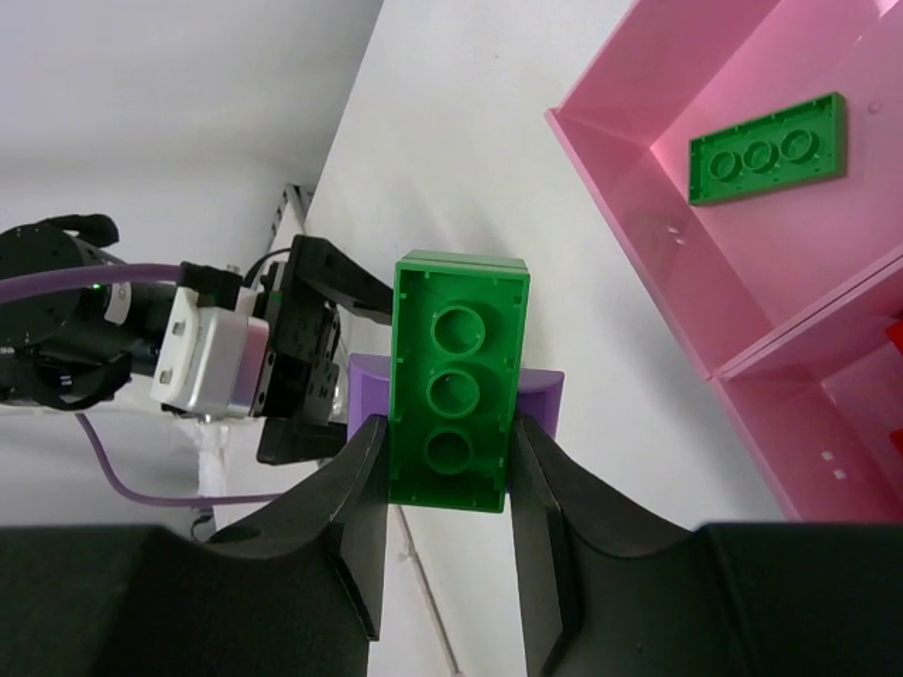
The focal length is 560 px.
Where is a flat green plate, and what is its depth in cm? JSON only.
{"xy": [765, 148], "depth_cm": 23.9}
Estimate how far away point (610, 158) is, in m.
0.262
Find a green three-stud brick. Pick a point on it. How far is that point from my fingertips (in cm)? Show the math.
Where the fingertips would meet: pixel (451, 426), depth ≈ 14.9 cm
Green three-stud brick: pixel (459, 373), depth ≈ 13.4 cm
Forward = object depth − fingertip depth = 13.4 − 14.9 = -1.5 cm
Right of the fingertips ≈ 0.2 cm
Down from the fingertips ≈ -1.5 cm
Straight-line distance = √(forward² + right² + down²) = √((-1.5)² + 0.2² + (-1.5)²) = 2.1 cm
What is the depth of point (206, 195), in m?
0.780
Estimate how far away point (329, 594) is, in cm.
7.3
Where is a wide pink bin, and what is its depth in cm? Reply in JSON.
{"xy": [692, 72], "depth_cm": 26.4}
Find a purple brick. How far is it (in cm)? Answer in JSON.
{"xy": [543, 402], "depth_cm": 15.1}
